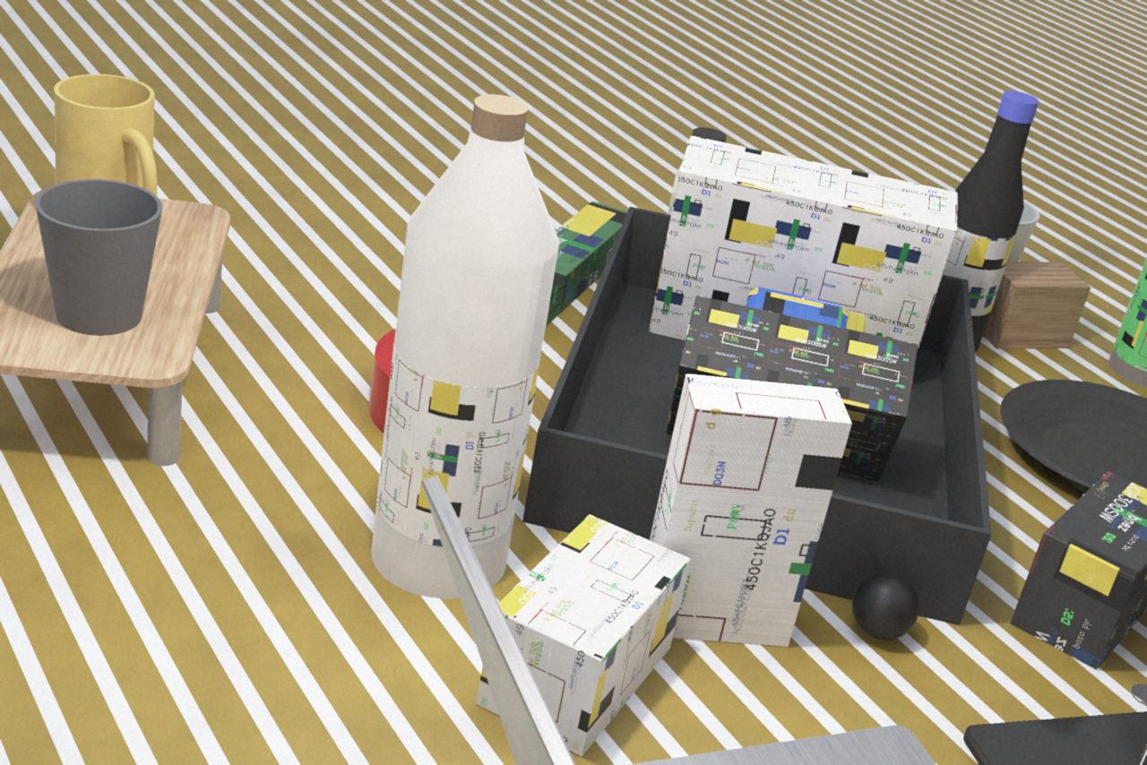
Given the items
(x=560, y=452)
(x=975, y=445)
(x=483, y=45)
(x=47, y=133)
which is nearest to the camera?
(x=560, y=452)

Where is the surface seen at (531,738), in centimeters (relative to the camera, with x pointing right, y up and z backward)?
(-1.7, -14.1, -61.7)

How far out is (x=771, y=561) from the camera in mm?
949

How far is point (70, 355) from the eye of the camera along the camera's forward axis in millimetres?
1005

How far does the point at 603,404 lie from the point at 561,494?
17.7 cm

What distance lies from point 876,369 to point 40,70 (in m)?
0.99

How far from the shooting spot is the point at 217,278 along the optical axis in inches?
48.39

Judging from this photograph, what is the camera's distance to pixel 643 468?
1.02 meters

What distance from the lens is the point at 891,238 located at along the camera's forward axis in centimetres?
122.4

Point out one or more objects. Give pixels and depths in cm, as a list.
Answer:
- block [1036,306]: 139.3 cm

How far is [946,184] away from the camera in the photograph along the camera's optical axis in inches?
69.15

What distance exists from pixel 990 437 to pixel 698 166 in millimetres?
324

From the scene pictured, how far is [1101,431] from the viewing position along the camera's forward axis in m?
1.29

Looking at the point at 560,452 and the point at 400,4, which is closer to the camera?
the point at 560,452

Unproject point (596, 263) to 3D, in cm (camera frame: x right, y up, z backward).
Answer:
(2.0, 10.6, -138.3)

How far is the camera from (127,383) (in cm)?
99.7

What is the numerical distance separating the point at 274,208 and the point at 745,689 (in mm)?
707

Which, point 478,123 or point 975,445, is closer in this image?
point 478,123
